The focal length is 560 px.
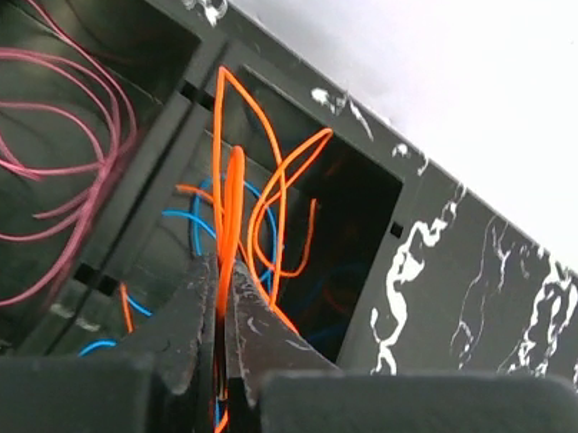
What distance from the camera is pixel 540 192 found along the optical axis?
386mm

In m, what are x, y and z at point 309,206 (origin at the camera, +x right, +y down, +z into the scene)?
(0.012, -0.006, 0.344)

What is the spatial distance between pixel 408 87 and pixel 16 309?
25.4cm

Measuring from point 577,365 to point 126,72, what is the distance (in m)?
0.390

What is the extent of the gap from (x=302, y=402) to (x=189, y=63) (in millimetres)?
224

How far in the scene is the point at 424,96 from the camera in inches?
13.72

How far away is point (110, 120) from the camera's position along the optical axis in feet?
0.950

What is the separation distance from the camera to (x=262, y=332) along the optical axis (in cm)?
9.8

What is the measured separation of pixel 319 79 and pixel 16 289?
226mm

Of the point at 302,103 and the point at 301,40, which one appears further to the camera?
the point at 301,40

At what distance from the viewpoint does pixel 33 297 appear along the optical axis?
258mm

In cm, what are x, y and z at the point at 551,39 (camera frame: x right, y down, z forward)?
(12.3, -8.4, 27.3)

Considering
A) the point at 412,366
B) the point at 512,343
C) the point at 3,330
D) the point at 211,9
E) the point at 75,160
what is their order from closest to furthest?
the point at 3,330
the point at 75,160
the point at 211,9
the point at 412,366
the point at 512,343

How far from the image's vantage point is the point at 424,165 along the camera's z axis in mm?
401

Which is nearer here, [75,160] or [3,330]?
[3,330]

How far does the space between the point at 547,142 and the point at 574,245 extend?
0.123 metres

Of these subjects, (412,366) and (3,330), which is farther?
(412,366)

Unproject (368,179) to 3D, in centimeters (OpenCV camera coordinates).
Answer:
(4.1, -1.9, 29.5)

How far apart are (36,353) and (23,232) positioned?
0.283 ft

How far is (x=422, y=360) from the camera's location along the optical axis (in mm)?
376

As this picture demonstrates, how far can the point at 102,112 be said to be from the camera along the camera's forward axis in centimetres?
29.1

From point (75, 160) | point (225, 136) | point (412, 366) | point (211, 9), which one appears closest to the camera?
point (75, 160)

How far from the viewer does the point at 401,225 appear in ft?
0.921
